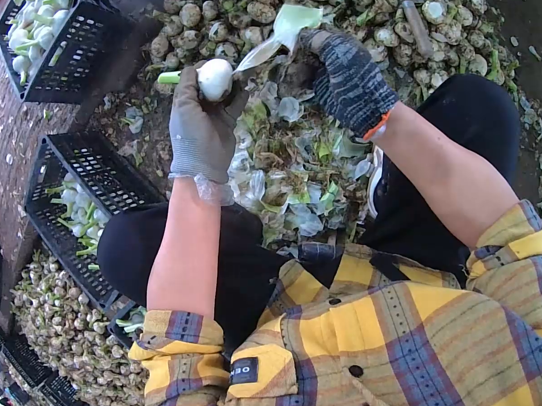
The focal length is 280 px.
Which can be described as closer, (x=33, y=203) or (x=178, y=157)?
(x=178, y=157)

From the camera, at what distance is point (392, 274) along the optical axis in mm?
340

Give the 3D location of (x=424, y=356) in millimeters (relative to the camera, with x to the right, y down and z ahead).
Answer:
(125, 122, 173)

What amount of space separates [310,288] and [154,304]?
19.8cm

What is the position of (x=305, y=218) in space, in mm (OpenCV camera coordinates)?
(79, 37, 637)

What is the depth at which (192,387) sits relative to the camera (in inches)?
8.09

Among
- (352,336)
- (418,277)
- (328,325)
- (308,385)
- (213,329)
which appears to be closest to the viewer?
(308,385)

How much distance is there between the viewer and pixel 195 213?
276 millimetres

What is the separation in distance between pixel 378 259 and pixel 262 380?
227 mm

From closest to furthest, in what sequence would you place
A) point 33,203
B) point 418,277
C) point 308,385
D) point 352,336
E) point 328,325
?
point 308,385 < point 352,336 < point 328,325 < point 418,277 < point 33,203

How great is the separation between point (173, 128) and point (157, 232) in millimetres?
124

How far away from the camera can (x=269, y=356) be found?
0.223 metres

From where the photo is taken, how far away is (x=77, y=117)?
2.284ft

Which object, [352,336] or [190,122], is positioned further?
[190,122]

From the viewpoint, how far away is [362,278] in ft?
1.107

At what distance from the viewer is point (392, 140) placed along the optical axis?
0.238 m

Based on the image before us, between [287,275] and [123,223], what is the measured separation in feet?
0.783

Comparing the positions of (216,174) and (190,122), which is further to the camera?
(216,174)

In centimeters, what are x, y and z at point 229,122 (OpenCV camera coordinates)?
(-4.9, -9.6, 32.1)

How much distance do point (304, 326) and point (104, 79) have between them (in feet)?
2.720

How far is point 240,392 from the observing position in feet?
0.631

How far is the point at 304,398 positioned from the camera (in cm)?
18.8

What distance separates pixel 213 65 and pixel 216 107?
57 mm
